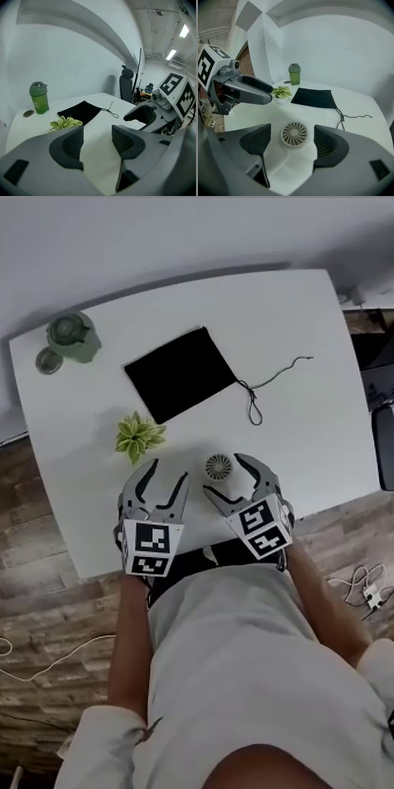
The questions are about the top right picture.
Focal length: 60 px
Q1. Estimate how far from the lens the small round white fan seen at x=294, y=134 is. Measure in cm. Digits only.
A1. 11.4

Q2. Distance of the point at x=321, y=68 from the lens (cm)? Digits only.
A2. 42.9

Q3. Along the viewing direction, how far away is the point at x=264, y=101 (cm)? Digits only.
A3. 10.8

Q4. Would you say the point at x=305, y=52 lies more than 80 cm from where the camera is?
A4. no

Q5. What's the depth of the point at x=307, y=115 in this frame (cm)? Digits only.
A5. 20.3

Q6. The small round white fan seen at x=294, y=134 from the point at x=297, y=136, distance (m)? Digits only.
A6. 0.008

